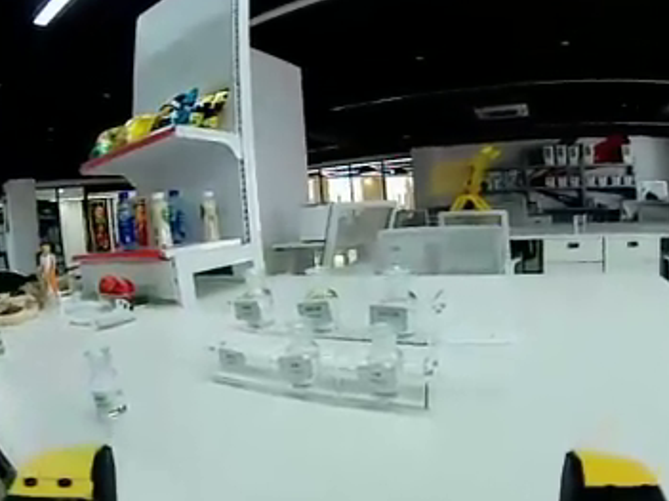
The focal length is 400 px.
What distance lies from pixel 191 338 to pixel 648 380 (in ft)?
2.71

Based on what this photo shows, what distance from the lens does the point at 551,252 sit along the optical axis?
2.22 metres

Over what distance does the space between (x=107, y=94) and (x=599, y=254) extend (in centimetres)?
497.8

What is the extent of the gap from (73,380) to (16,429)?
0.19 metres

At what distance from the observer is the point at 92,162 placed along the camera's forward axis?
4.537 feet

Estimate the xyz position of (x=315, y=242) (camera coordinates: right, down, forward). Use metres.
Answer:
(-0.141, -0.057, 2.995)

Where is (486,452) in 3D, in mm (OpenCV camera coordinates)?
(148, 195, 334)

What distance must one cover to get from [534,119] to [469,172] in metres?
3.88

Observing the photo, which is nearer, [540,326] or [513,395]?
[513,395]

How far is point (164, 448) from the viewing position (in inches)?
14.84

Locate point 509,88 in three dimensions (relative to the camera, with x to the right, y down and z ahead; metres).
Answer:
(2.338, -2.190, 4.721)

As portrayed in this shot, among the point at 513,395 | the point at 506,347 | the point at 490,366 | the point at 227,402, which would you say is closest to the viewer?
the point at 513,395

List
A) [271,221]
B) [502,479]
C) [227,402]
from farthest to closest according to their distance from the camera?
[271,221]
[227,402]
[502,479]

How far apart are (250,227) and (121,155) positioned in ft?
1.82

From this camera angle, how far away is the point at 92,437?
1.274 ft

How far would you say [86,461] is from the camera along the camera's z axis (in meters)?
0.09

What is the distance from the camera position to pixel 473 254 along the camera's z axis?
4.247ft

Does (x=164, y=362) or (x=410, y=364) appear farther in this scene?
(x=164, y=362)

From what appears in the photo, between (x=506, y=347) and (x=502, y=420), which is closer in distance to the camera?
(x=502, y=420)

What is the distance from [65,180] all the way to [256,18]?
16.715 ft

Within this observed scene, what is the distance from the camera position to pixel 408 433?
39.1cm

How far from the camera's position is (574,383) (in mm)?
434

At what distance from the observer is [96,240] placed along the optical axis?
144.0 cm
